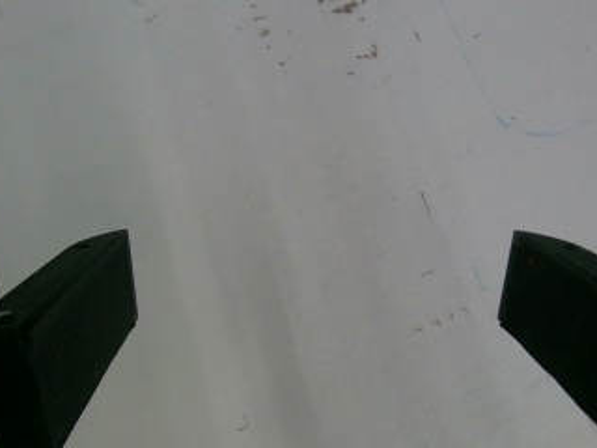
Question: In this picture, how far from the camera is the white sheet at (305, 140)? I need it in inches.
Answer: 9.2 in

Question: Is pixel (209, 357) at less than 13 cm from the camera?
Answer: no

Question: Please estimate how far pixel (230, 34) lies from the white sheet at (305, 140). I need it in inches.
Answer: 3.1 in

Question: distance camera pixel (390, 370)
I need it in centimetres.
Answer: 21.9 cm

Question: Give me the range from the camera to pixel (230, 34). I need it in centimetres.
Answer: 24.0 cm

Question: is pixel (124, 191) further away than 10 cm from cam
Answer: yes

